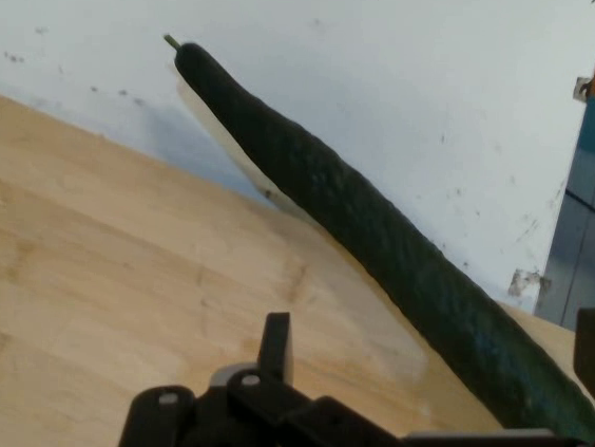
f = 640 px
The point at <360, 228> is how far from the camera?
approximately 12.5 in
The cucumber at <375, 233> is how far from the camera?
approximately 12.4 in
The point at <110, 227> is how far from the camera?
approximately 14.0 in
